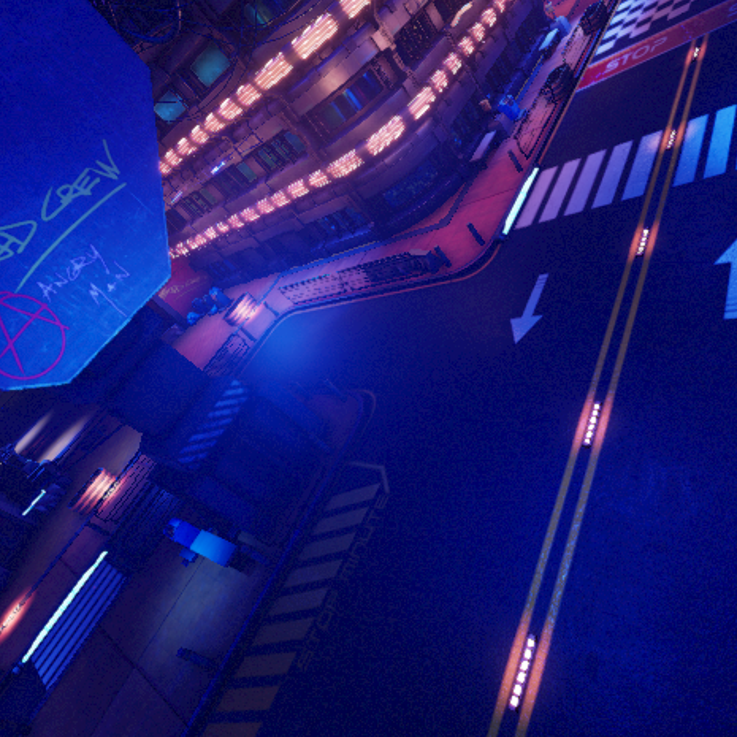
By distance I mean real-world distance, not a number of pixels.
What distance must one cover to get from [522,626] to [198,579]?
11.3 m

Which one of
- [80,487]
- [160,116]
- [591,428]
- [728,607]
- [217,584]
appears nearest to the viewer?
[728,607]

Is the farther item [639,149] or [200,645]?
[639,149]

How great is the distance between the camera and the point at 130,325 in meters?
14.2

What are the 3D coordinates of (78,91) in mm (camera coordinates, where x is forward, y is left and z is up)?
(11087, 6107, 5957)

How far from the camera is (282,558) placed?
15.0 meters

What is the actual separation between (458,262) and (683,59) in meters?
12.6

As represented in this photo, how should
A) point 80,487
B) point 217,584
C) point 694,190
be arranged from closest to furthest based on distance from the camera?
point 694,190, point 217,584, point 80,487

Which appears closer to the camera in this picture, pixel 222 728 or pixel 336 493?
pixel 222 728

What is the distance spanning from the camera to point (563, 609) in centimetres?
921

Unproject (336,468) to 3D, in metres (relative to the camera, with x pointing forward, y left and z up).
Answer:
(16.24, 0.88, -3.04)

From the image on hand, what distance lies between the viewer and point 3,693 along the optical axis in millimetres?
21003

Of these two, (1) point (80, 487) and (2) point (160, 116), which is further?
(1) point (80, 487)

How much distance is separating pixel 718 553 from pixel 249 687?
10.9m

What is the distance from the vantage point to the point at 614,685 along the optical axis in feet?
26.3

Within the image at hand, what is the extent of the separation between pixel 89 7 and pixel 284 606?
14922mm

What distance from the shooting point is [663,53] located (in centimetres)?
2024

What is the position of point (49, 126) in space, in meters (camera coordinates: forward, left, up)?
(10.77, 6.45, 5.01)

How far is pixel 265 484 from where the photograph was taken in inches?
647

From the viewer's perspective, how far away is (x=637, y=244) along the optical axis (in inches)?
543

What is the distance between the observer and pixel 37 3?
10634 mm

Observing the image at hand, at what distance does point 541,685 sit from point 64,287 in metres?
11.7

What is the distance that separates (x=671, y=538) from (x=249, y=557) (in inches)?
466
